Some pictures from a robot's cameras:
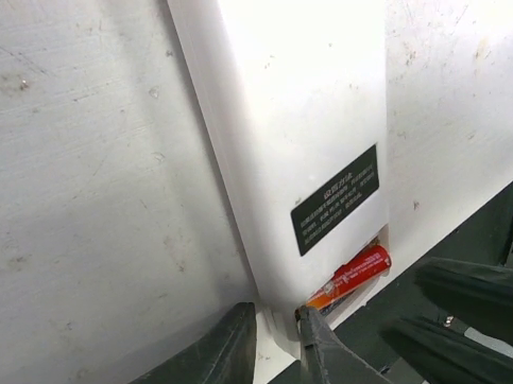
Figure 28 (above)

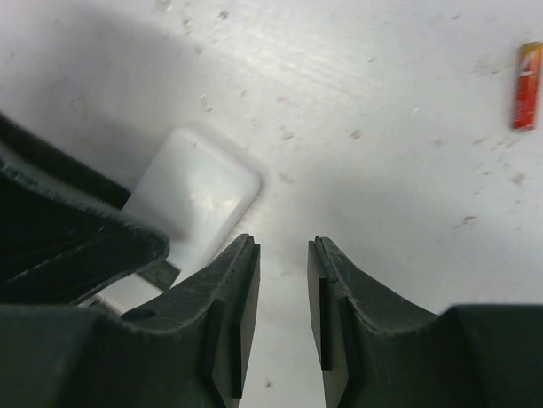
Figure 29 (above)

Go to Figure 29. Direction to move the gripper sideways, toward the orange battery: right.
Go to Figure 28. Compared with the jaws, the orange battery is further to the right in the image.
